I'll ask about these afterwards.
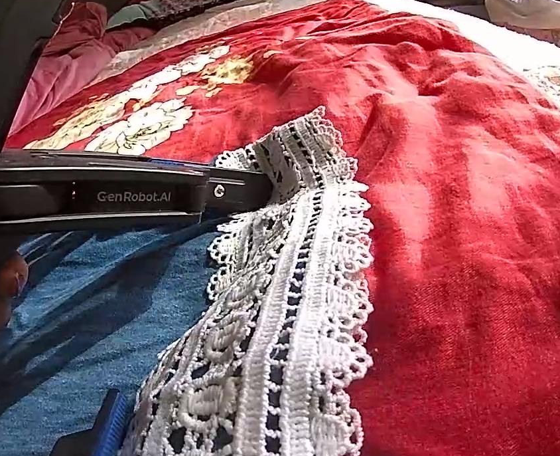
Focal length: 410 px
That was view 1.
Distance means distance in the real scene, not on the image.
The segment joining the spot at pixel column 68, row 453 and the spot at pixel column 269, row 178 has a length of 14 centimeters.
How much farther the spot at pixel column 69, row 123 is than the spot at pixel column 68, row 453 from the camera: 42 centimeters.
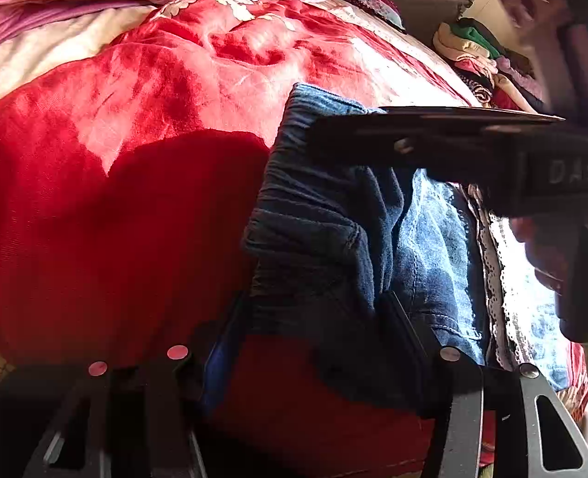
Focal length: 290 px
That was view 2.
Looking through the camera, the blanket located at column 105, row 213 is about 11 centimeters away.
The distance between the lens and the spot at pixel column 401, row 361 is 8 centimeters.
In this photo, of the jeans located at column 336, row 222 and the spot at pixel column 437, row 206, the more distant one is the spot at pixel column 437, row 206.
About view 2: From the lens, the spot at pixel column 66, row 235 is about 9 centimeters away.
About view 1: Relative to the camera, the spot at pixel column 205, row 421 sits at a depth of 8 centimeters.
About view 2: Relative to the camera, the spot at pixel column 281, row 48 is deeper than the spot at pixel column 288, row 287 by 14 centimeters.
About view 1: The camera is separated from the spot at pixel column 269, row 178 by 18 centimeters.
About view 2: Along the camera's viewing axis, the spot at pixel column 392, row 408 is 11 centimeters out.
